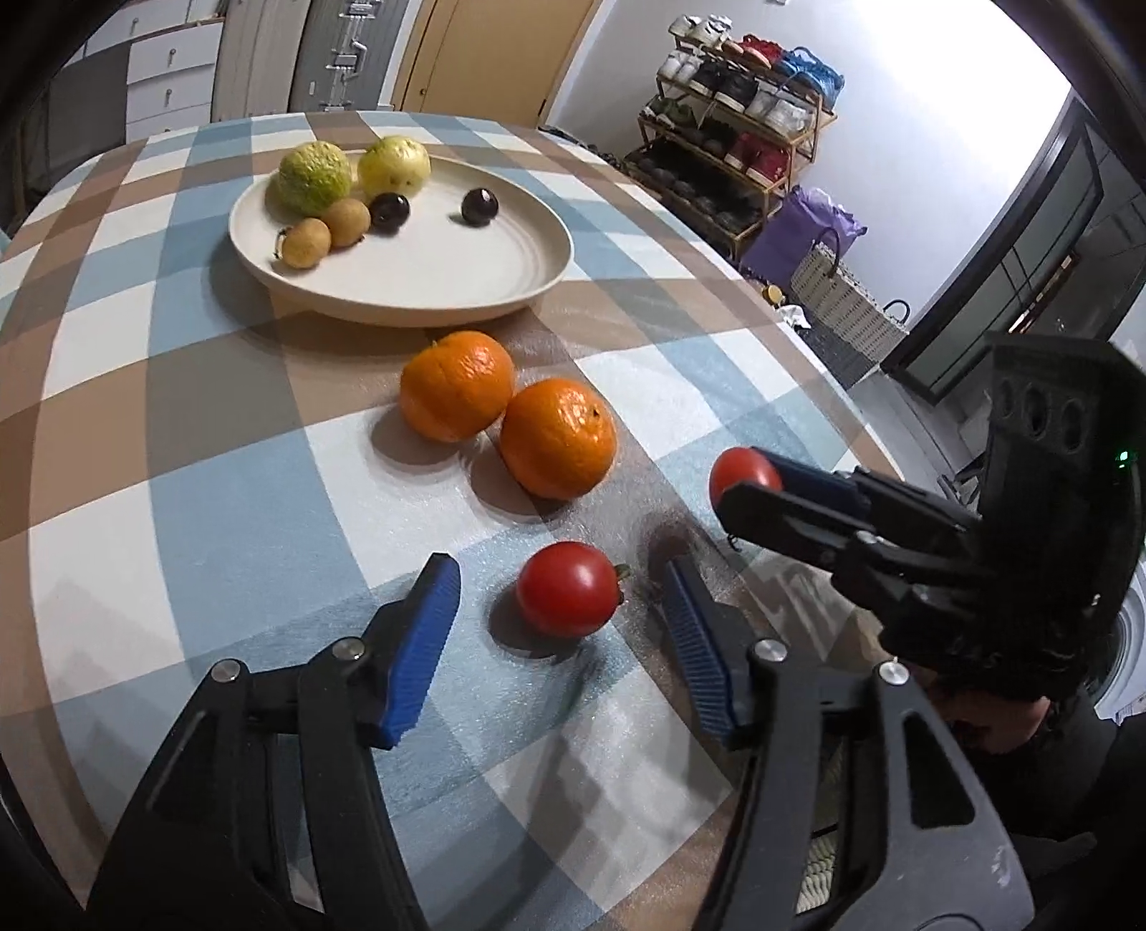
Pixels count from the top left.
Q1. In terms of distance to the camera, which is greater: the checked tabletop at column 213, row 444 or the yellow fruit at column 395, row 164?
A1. the yellow fruit

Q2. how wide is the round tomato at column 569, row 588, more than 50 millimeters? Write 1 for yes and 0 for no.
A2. 0

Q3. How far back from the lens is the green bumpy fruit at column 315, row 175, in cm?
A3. 20.7 centimeters

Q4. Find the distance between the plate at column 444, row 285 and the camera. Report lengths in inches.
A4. 9.6 inches

